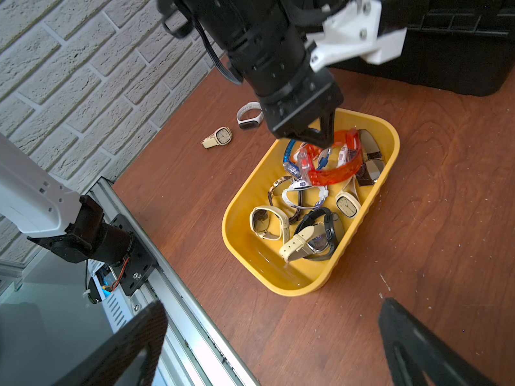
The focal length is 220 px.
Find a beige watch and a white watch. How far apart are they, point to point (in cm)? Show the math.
Beige watch: pixel (220, 137), depth ≈ 48.2 cm
White watch: pixel (248, 124), depth ≈ 47.8 cm
Gap in the image plane ≈ 6.8 cm
Depth gap = 48.2 - 47.8 = 0.4 cm
Straight-line distance = √(gap in the image plane² + depth gap²) = √(6.8² + 0.4²) = 6.8 cm
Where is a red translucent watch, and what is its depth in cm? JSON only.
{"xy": [323, 177], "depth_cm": 29.2}
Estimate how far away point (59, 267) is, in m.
0.49
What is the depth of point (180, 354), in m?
0.31
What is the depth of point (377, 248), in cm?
27.5
